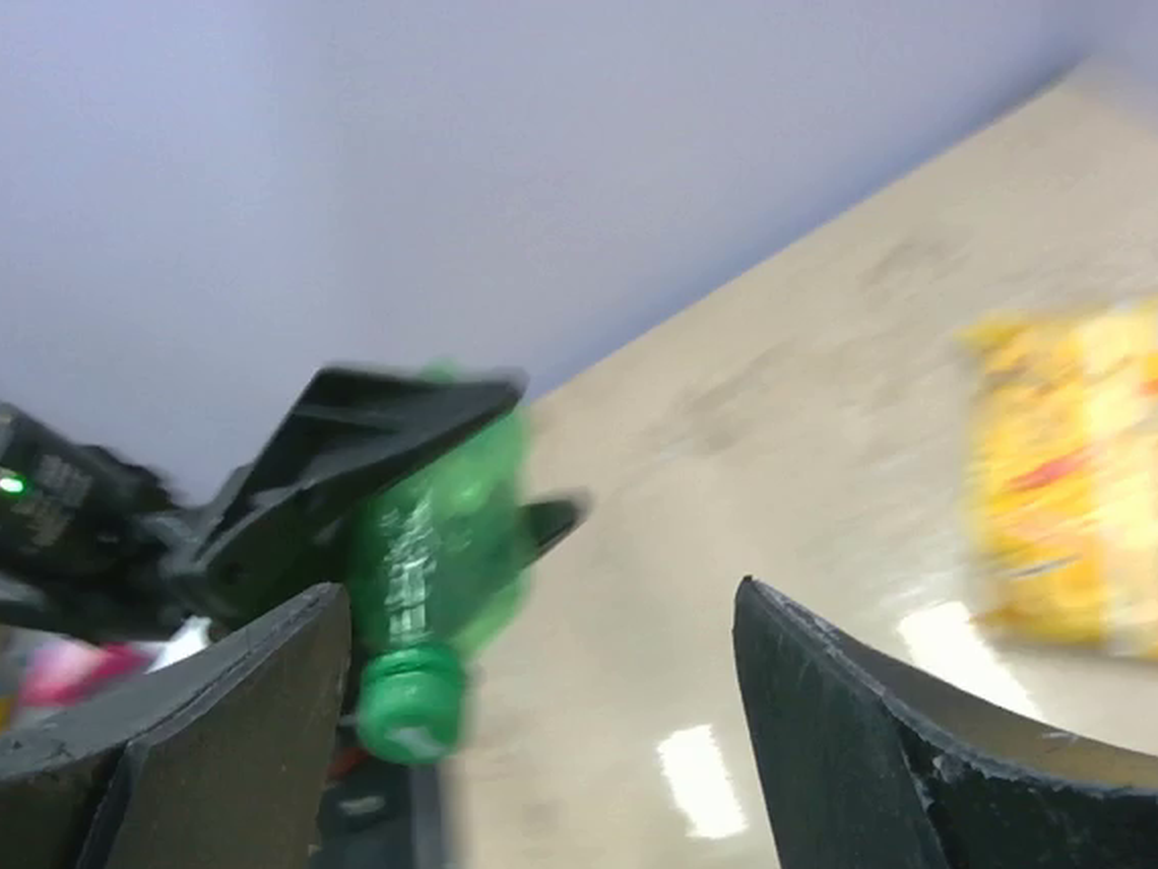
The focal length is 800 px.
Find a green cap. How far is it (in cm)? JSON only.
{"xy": [411, 689], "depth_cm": 22.0}
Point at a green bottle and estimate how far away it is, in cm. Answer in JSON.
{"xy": [441, 549], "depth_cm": 25.2}
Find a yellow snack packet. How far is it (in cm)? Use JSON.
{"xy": [1073, 496], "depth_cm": 47.4}
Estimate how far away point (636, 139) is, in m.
0.675
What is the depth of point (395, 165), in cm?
65.5
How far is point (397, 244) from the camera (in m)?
0.704
